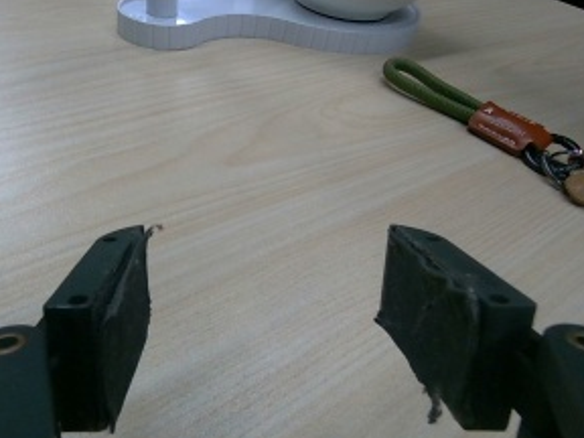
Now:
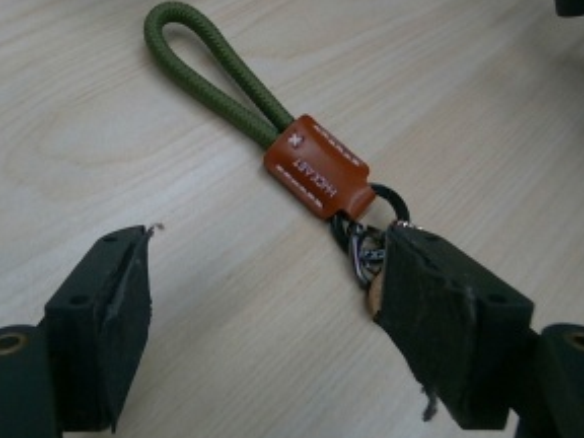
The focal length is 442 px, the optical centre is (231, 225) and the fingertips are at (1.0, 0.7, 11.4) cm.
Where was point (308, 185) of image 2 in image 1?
[503, 132]
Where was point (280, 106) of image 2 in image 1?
[473, 98]
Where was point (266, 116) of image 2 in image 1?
[464, 105]
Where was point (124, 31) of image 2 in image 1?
[369, 74]
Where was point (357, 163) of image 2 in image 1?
[534, 123]
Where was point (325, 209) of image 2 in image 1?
[518, 145]
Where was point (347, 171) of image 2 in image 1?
[528, 127]
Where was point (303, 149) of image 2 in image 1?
[494, 115]
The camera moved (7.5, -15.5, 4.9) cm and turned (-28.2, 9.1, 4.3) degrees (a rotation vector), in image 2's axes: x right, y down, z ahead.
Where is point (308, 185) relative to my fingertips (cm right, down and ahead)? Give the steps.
Same point in image 1: (503, 132)
Lens distortion: small
With the camera's turn undone = (503, 132) rotated by (28.2, -9.1, -4.3) degrees = (454, -147)
Parallax in y = -147 - 185 = -332 px
Pixels from centre = -147 - 225 = -372 px
Depth = (focal length * move down - pixels from centre * move ahead) / parallax = (442 * (-15.5) - (-372) * 4.9) / (-332) = (-6851 - (-1822.8)) / (-332) = -5028.2 / (-332) = 15.1 cm
Right of the camera = (x - centre x) * depth / focal length = (308 - 231) * 15.1 / 442 = 2.6 cm
Down from the camera = (y - centre y) * depth / focal length = (185 - 225) * 15.1 / 442 = -1.4 cm
Offset = (right, down, depth) - fingertips = (2.6, -1.4, 15.1) - (1.0, 0.7, 11.4) = (1.6, -2.1, 3.7) cm
Between the fingers? no
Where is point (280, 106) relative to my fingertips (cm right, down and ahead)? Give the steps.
Same point in image 1: (473, 98)
Lens distortion: small
With the camera's turn undone = (473, 98) rotated by (28.2, -9.1, -4.3) degrees = (428, -201)
Parallax in y = -201 - 106 = -307 px
Pixels from centre = -201 - 225 = -426 px
Depth = (focal length * move down - pixels from centre * move ahead) / parallax = (442 * (-15.5) - (-426) * 4.9) / (-307) = (-6851 - (-2087.4)) / (-307) = -4763.6 / (-307) = 15.5 cm
Right of the camera = (x - centre x) * depth / focal length = (280 - 231) * 15.5 / 442 = 1.7 cm
Down from the camera = (y - centre y) * depth / focal length = (106 - 225) * 15.5 / 442 = -4.2 cm
Offset = (right, down, depth) - fingertips = (1.7, -4.2, 15.5) - (1.0, 0.7, 11.4) = (0.7, -4.9, 4.1) cm
Between the fingers? no
